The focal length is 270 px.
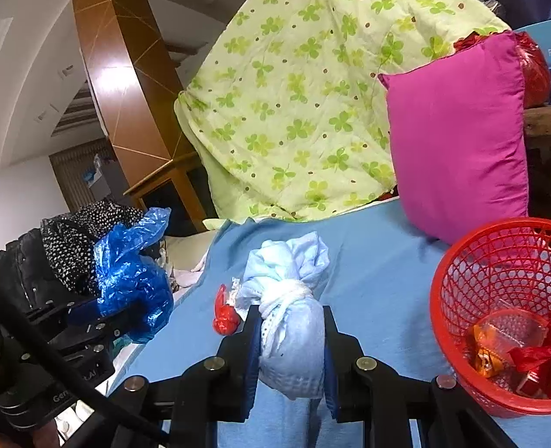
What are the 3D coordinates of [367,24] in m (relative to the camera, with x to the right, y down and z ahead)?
(0.280, -0.645, 0.636)

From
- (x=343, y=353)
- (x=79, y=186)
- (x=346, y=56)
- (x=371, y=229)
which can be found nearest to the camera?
(x=343, y=353)

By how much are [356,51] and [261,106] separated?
534 mm

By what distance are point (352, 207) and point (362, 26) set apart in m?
0.666

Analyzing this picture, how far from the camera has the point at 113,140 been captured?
1.267 meters

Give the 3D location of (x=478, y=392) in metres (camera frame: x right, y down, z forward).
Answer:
(0.147, 0.120, 0.121)

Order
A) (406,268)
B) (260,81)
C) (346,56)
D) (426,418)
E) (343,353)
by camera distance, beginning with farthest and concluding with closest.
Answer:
(260,81)
(346,56)
(406,268)
(343,353)
(426,418)

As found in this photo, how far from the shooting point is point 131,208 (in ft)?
3.960

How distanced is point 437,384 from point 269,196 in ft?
3.534

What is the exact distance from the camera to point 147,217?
213 millimetres

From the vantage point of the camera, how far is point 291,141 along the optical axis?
1151 mm

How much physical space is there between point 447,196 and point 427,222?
118 millimetres

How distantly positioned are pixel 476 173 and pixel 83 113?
503.8 cm

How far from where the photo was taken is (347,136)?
3.435 ft

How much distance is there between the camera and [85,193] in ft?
12.642

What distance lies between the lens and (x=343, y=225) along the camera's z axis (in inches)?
31.72

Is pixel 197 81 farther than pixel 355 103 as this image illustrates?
Yes

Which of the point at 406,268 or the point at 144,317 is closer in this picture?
the point at 144,317

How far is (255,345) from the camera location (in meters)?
0.091

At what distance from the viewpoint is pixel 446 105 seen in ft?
1.073

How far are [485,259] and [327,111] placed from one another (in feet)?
3.173

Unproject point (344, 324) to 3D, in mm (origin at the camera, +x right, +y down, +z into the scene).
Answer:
(113, 164, 407)
